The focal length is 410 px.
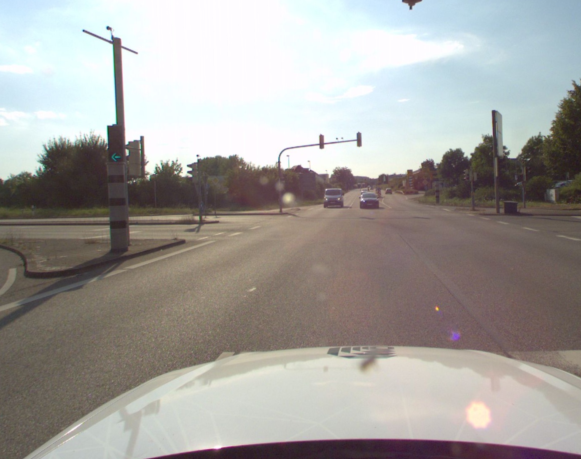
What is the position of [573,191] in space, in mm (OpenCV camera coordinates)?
(26264, -3321, 34057)

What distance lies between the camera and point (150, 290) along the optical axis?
24.4ft

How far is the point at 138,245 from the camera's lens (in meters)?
13.4

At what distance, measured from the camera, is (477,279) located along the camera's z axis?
6.74 metres

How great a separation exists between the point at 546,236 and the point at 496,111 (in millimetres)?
13135

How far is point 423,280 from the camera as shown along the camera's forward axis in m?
6.86

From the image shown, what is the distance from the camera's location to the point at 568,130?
26174 millimetres

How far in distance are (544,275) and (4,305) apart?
8.66 meters

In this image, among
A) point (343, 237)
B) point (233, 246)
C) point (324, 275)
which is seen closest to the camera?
point (324, 275)

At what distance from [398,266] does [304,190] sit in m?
53.9

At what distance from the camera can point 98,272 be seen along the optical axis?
9.55m

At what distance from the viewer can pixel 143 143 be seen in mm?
14319

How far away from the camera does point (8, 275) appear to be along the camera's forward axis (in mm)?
9640

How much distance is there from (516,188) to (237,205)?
32804mm

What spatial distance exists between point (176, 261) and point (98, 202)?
44.2m

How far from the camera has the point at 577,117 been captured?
84.8 ft

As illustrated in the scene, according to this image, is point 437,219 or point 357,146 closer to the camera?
point 437,219

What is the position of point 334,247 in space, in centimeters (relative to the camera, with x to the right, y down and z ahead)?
(136, 50, 1173)

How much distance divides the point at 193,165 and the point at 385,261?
17.7 metres

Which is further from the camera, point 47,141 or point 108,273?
point 47,141

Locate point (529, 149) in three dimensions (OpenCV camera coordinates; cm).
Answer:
(3175, -1026, 4919)

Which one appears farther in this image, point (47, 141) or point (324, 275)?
point (47, 141)

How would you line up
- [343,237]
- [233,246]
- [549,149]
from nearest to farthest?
[233,246] → [343,237] → [549,149]
